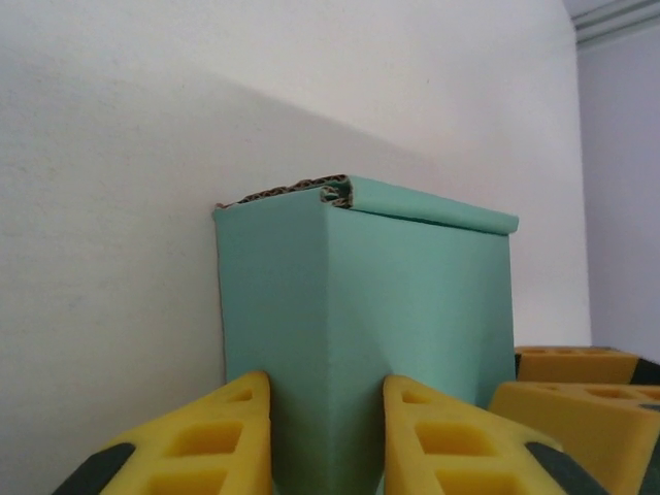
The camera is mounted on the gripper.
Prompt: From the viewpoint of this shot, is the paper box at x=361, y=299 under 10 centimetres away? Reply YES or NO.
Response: YES.

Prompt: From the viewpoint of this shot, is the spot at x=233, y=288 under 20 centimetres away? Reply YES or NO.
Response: YES.

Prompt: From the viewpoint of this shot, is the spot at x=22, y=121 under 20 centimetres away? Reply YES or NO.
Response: YES.

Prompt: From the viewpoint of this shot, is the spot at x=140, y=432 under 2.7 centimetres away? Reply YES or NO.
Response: NO.

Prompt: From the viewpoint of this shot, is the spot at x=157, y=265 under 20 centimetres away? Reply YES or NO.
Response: YES.

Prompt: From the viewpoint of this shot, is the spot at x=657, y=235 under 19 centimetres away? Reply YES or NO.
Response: NO.

